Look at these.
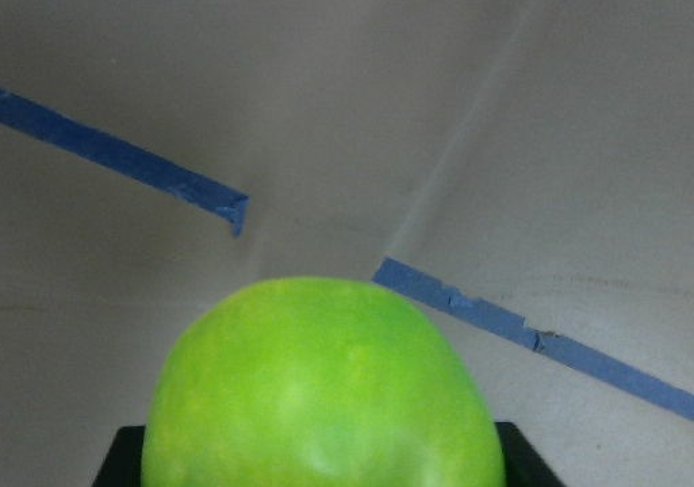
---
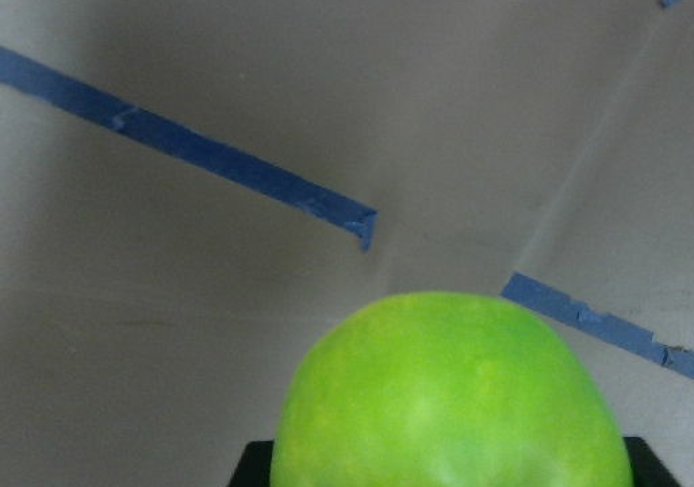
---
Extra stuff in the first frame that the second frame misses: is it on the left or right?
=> Right
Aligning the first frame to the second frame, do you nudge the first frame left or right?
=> Right
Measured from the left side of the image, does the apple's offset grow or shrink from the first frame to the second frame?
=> Grow
